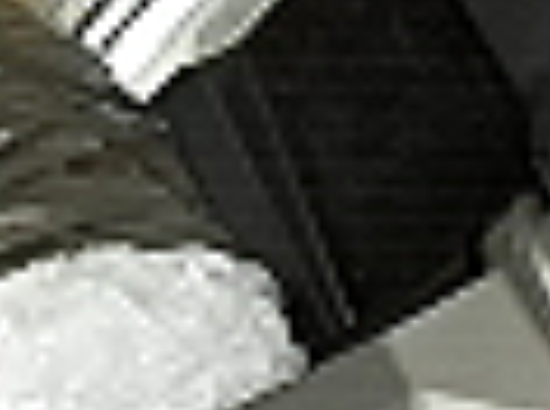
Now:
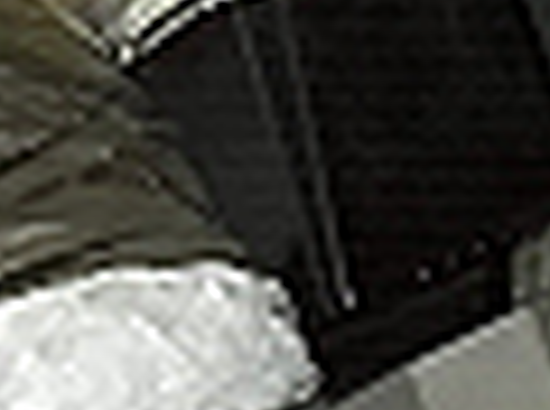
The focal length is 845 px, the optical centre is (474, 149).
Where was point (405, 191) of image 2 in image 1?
[387, 208]
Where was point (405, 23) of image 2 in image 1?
[358, 49]
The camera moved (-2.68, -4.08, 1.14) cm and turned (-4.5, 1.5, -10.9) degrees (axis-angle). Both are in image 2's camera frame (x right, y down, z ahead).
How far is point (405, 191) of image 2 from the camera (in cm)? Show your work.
Same point in image 1: (387, 208)
Lens distortion: small
Corrected for the turn = (387, 208) rotated by (4.5, -1.5, 10.9) degrees = (362, 122)
Parallax in y = 122 − 191 = -69 px
Pixels from centre = 122 − 149 = -27 px
Depth = (focal length × move down − pixels from centre × move ahead) ÷ parallax = (845 × (-4.08) − (-27) × 1.14) ÷ (-69) = (-3447.6 − (-30.78)) ÷ (-69) = -3416.82 ÷ (-69) = 49.5 cm
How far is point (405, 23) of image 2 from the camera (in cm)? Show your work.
Same point in image 1: (358, 49)
Lens distortion: small
Corrected for the turn = (358, 49) rotated by (4.5, -1.5, 10.9) degrees = (362, -42)
Parallax in y = -42 − 23 = -65 px
Pixels from centre = -42 − 149 = -191 px
Depth = (focal length × move down − pixels from centre × move ahead) ÷ parallax = (845 × (-4.08) − (-191) × 1.14) ÷ (-65) = (-3447.6 − (-217.74)) ÷ (-65) = -3229.86 ÷ (-65) = 49.7 cm
